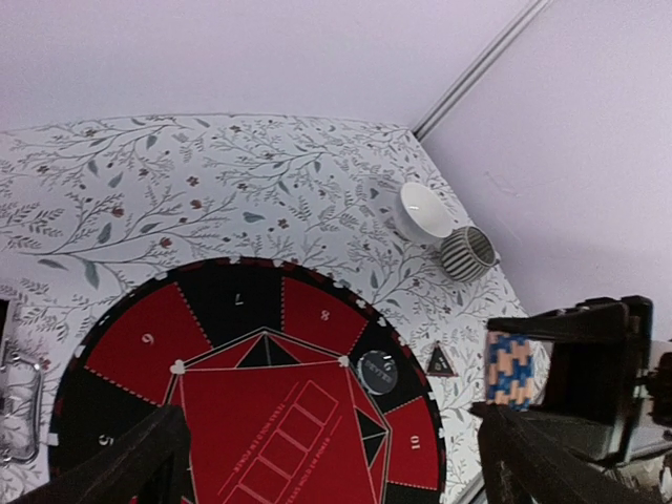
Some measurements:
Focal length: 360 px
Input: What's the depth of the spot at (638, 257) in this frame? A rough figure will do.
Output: 56 cm
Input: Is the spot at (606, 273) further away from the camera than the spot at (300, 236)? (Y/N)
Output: Y
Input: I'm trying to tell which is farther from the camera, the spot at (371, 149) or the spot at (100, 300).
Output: the spot at (371, 149)
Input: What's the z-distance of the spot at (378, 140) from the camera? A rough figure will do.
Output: 77 cm
